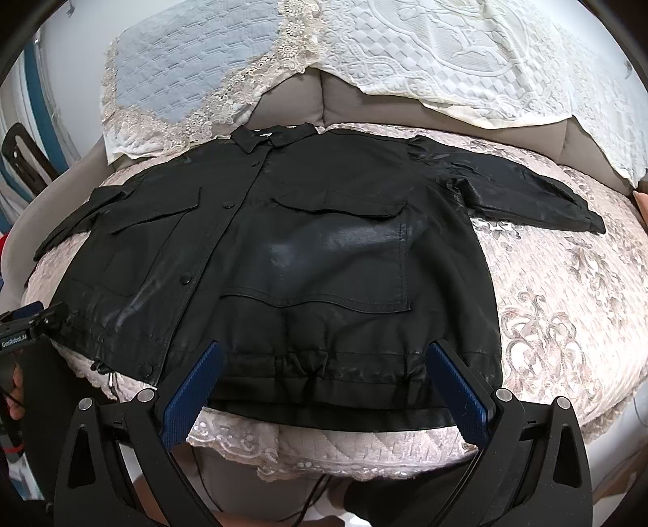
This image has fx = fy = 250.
camera range to the spot at (249,130): 46.9 centimeters
camera-to-spot at (401,388) distance: 13.6 centimeters
the spot at (223,190) distance from viewpoint: 32.4 centimeters
camera depth of the spot at (411,144): 35.2 centimeters
